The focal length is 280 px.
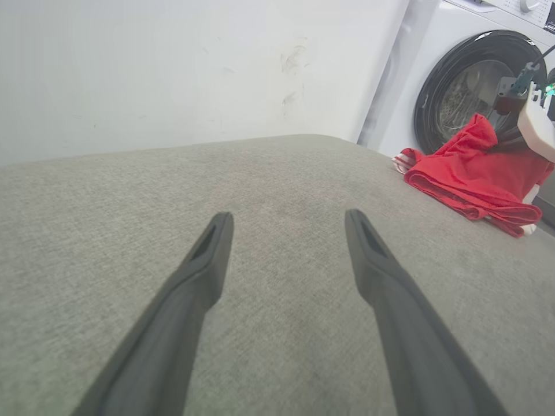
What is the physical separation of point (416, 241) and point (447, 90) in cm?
90.0

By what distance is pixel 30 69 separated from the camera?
0.352 m

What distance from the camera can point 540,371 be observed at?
14.9cm

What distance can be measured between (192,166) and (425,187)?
0.296 meters

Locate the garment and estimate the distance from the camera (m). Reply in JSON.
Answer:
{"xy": [471, 173], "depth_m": 0.361}

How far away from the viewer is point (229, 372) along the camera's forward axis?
116 millimetres

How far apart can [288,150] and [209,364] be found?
30.4cm

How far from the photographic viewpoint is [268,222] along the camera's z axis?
0.708 feet

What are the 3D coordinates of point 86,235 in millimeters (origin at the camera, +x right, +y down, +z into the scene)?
(-107, 15, 167)

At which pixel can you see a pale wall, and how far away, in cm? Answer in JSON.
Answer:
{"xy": [135, 69], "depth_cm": 43.6}

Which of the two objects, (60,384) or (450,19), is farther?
(450,19)

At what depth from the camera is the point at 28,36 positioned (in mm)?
335

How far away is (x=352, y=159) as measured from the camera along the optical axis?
1.353 ft

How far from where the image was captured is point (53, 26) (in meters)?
0.346

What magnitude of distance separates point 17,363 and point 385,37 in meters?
1.135

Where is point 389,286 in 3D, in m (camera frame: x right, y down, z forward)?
(0.027, 0.019, 0.068)

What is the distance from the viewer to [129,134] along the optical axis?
480mm

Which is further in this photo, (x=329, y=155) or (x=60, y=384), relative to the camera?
(x=329, y=155)

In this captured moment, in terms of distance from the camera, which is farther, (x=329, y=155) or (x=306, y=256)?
(x=329, y=155)

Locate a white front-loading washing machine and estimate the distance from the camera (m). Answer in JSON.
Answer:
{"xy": [465, 86], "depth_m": 0.864}
